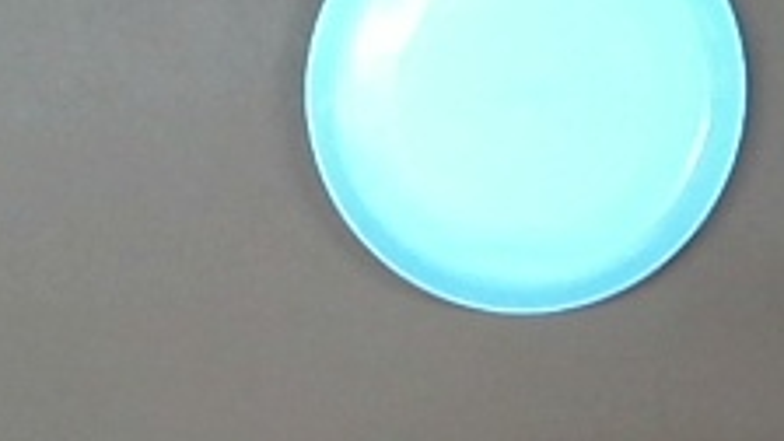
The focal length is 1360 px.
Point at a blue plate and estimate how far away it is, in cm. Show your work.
Position in the image: (530, 43)
Edge pixels: (306, 91), (743, 91)
Span in the image = 743 - 306 = 437 px
Real span ~ 18.5 cm
Depth = focal length * real span / span in the image = 1360 * 18.5 / 437 = 57.6 cm
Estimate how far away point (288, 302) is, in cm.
60.9
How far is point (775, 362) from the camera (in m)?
0.604
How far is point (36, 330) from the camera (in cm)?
61.7
